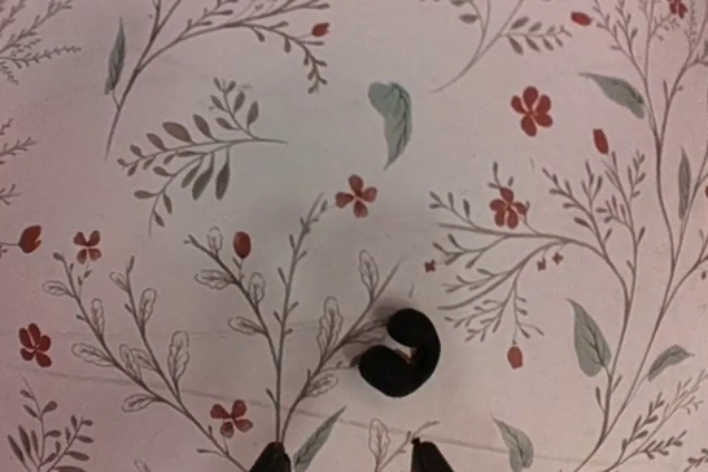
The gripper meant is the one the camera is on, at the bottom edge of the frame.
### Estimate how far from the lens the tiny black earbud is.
132 millimetres.

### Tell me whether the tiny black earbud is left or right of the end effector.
Right.

